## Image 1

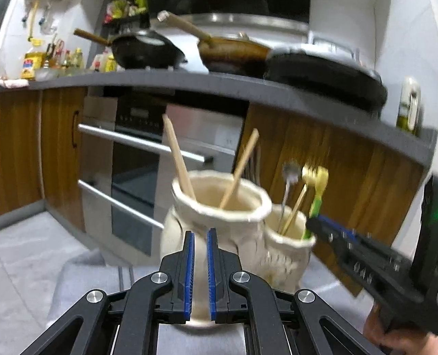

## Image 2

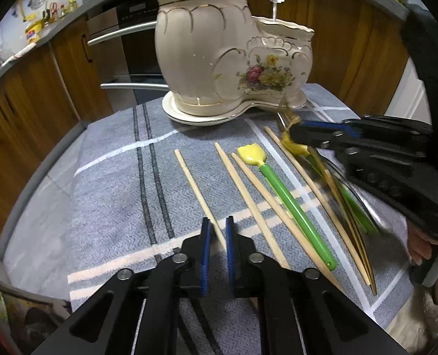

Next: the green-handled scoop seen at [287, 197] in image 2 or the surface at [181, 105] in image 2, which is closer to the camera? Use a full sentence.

Comparing the green-handled scoop seen at [287, 197] in image 2 with the surface at [181, 105] in image 2, the nearer to the camera is the green-handled scoop seen at [287, 197] in image 2.

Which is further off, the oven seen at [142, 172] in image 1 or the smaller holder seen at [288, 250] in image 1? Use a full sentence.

Of the oven seen at [142, 172] in image 1 and the smaller holder seen at [288, 250] in image 1, the more distant from the viewpoint is the oven.

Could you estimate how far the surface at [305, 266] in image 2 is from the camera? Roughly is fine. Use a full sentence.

Seen from the camera, the surface at [305, 266] in image 2 lies at a depth of 11 cm.

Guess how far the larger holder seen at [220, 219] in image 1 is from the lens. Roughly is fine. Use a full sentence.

The distance between the lens and the larger holder seen at [220, 219] in image 1 is 14 cm.

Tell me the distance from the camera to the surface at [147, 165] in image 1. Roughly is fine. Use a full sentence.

The distance between the lens and the surface at [147, 165] in image 1 is 56 cm.

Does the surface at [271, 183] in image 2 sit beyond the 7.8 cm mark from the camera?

Yes

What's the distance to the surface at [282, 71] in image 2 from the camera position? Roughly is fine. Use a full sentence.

Looking through the camera, the surface at [282, 71] in image 2 is about 15 cm away.

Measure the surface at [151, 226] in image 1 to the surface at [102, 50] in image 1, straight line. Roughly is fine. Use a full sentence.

Between the surface at [151, 226] in image 1 and the surface at [102, 50] in image 1, the distance is 140 cm.

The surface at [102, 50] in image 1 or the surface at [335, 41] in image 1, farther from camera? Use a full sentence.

Of the surface at [102, 50] in image 1 and the surface at [335, 41] in image 1, the more distant from the viewpoint is the surface at [102, 50] in image 1.

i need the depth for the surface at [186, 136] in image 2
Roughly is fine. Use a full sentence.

The range from the camera to the surface at [186, 136] in image 2 is 19 cm.

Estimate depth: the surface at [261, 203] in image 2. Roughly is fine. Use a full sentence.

The range from the camera to the surface at [261, 203] in image 2 is 14 cm.

